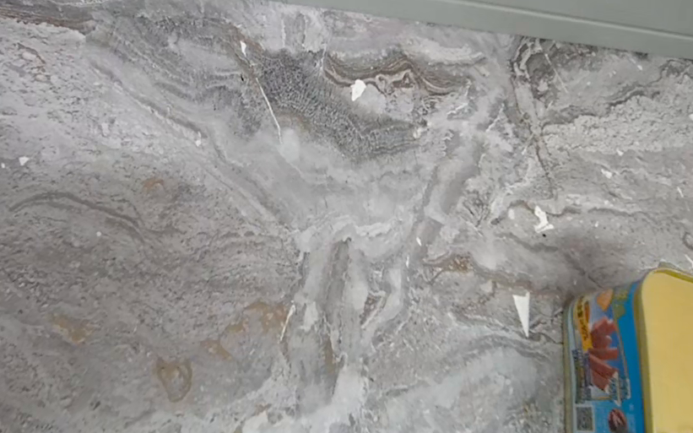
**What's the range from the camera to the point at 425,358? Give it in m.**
It's about 0.265 meters away.

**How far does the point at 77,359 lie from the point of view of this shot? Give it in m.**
Looks like 0.212 meters.

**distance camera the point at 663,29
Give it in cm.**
Estimated at 36.1 centimeters.

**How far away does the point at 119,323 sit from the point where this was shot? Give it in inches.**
Somewhere near 8.7 inches.

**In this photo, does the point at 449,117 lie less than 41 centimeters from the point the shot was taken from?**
Yes

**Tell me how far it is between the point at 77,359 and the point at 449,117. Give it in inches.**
8.2 inches

